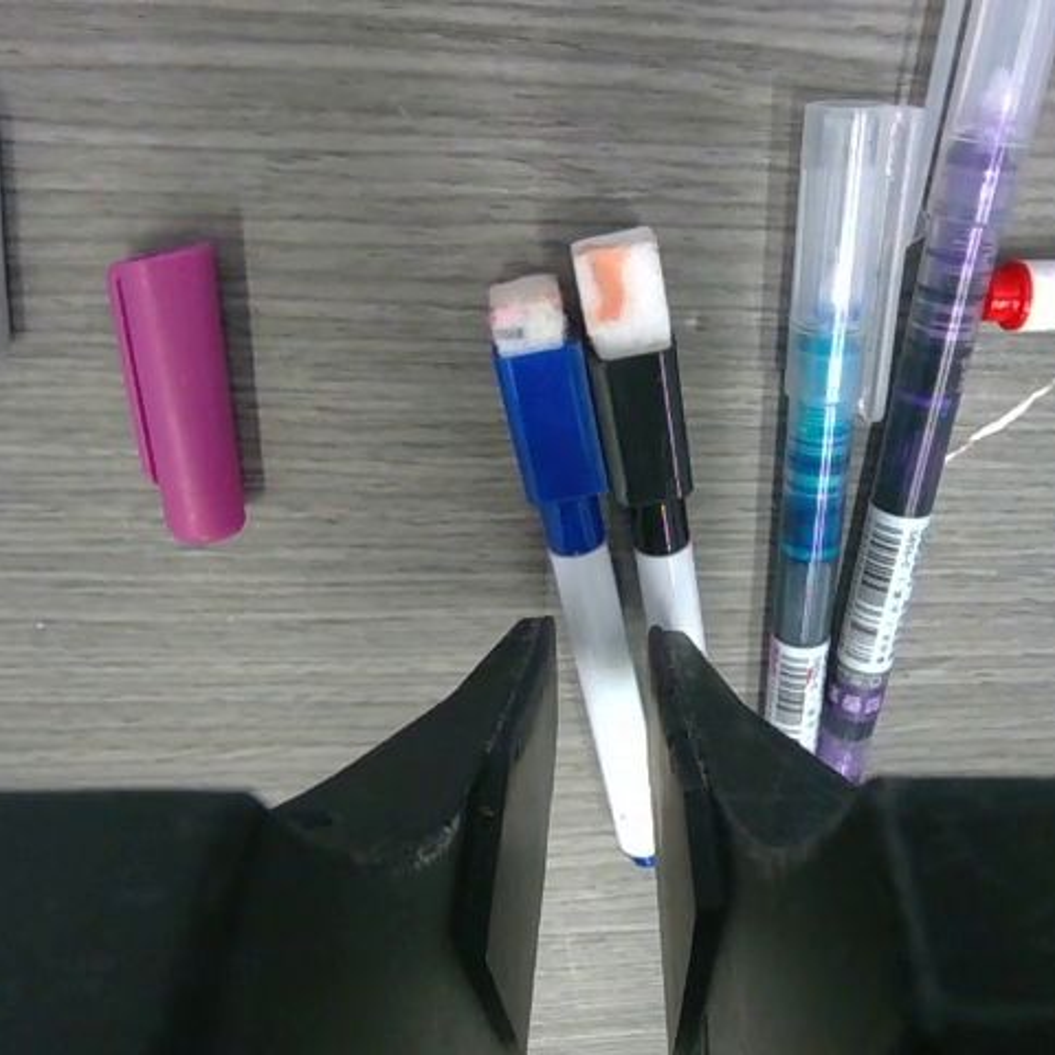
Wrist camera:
the magenta cap at (163, 286) measured length: 4.1 cm
direct distance the pen at (532, 346)–the magenta cap at (163, 286): 4.7 cm
breadth of the magenta cap at (163, 286): 1.3 cm
